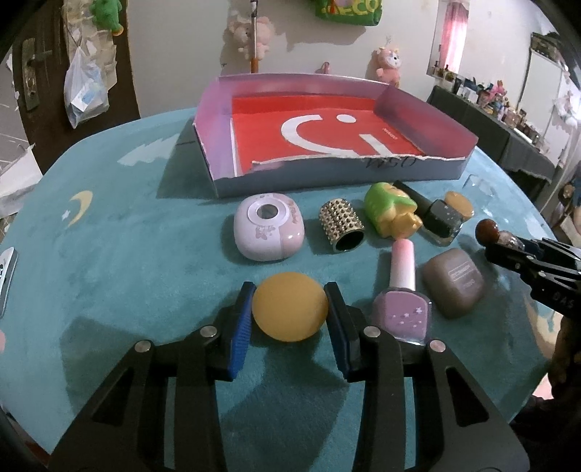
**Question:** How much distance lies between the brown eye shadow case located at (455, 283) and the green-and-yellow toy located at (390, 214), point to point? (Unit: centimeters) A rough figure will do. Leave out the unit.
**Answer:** 7

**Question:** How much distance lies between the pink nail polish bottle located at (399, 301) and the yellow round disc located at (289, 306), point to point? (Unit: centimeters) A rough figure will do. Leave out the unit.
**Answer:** 6

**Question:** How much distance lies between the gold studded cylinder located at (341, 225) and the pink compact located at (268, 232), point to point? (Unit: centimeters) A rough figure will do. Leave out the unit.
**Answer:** 5

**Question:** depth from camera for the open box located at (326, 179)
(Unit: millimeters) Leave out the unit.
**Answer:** 185

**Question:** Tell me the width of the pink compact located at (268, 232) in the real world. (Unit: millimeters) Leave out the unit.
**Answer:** 45

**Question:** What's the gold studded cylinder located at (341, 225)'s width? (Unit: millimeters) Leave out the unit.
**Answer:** 25

